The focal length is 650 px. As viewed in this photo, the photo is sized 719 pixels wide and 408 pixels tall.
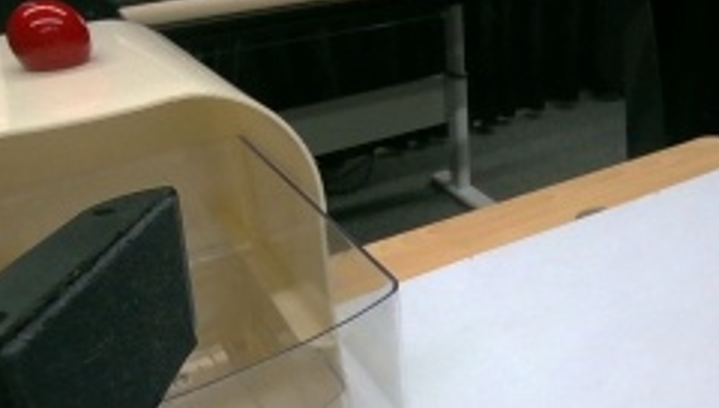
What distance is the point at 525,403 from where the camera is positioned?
0.356m

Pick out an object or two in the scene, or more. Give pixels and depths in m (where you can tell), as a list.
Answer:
- red knob (46, 31): 0.237 m
- container (64, 169)

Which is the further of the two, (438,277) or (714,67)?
(714,67)

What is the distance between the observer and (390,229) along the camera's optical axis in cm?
191.1

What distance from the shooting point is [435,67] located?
2447 millimetres

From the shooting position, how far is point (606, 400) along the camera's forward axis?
349 millimetres

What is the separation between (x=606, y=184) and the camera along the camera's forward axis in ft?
2.074

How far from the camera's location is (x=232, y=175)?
333 mm

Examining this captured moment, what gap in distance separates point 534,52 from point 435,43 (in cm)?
36.6

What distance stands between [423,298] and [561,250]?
122 millimetres

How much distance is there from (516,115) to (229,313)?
228.5cm

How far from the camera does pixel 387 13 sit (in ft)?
4.115

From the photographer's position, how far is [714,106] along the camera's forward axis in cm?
133.9

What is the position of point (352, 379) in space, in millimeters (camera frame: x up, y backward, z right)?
(-49, -179, -2)

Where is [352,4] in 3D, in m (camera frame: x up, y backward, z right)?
(0.360, -1.215, -0.010)

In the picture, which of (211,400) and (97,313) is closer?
(97,313)

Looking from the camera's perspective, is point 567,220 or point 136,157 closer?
point 136,157

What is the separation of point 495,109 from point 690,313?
2.085 meters
